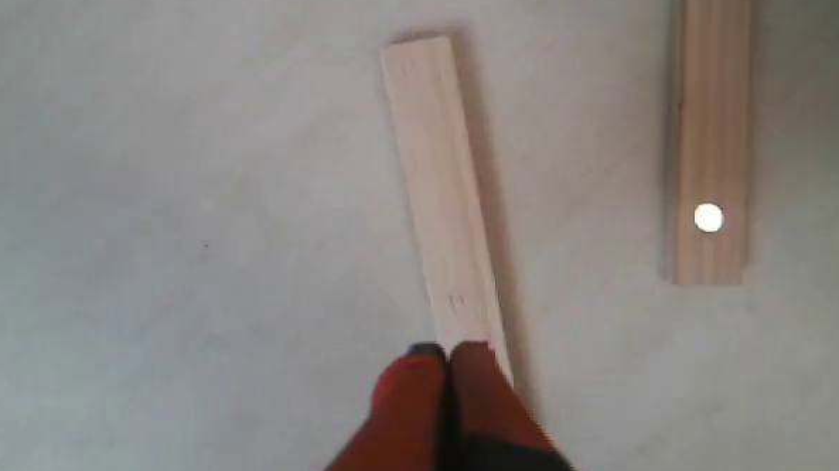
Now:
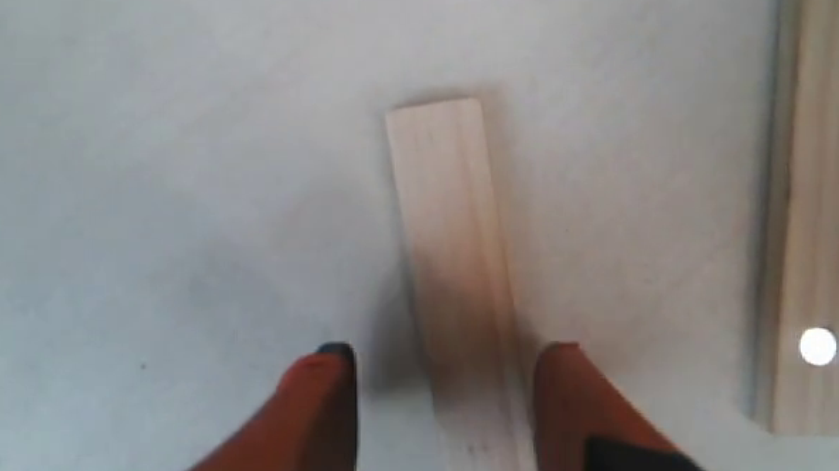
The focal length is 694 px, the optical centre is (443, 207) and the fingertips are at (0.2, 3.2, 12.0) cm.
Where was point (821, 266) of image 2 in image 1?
[708, 157]
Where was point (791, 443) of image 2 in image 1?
[691, 293]
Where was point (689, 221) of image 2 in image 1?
[610, 127]
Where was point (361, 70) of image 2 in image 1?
[361, 16]
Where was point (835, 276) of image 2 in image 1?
[719, 164]
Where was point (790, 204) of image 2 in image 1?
[683, 113]
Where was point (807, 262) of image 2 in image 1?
[697, 154]
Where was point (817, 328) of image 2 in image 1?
[707, 204]
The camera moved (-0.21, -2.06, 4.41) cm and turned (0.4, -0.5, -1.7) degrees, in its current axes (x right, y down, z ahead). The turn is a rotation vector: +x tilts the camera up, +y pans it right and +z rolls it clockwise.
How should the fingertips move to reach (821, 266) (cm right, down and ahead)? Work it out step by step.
Same point in image 1: (708, 157)
Lens distortion: small
Without the rotation = (708, 157) rotated by (-0.4, 0.5, 1.7) degrees = (716, 170)
Shift in x = 716 − 821 = -105 px
Pixels from centre = 716 − 443 = 273 px
Depth = (focal length × move right − pixels from centre × move ahead) / shift = (694 × (-0.21) − 273 × 4.41) / (-105) = (-145.74 − 1203.93) / (-105) = -1349.67 / (-105) = 12.9 cm
Right of the camera = (x − centre x) × depth / focal length = (821 − 443) × 12.9 / 694 = 7.0 cm
Down from the camera = (y − centre y) × depth / focal length = (266 − 207) × 12.9 / 694 = 1.1 cm
From the fingertips = (right, down, depth) − fingertips = (7.0, 1.1, 12.9) − (0.2, 3.2, 12.0) = (6.8, -2.1, 0.9) cm
Between the fingers? no
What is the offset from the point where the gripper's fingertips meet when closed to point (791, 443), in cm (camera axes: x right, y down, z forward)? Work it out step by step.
Same point in image 1: (691, 293)
Lens distortion: small
Without the rotation = (691, 293) rotated by (-0.4, 0.5, 1.7) degrees = (695, 306)
Shift in y = 306 − 443 = -137 px
Pixels from centre = 306 − 207 = 99 px
Depth = (focal length × move down − pixels from centre × move ahead) / shift = (694 × (-2.06) − 99 × 4.41) / (-137) = (-1429.64 − 436.59) / (-137) = -1866.23 / (-137) = 13.6 cm
Right of the camera = (x − centre x) × depth / focal length = (791 − 443) × 13.6 / 694 = 6.8 cm
Down from the camera = (y − centre y) × depth / focal length = (443 − 207) × 13.6 / 694 = 4.6 cm
From the fingertips = (right, down, depth) − fingertips = (6.8, 4.6, 13.6) − (0.2, 3.2, 12.0) = (6.6, 1.4, 1.6) cm
Between the fingers? no
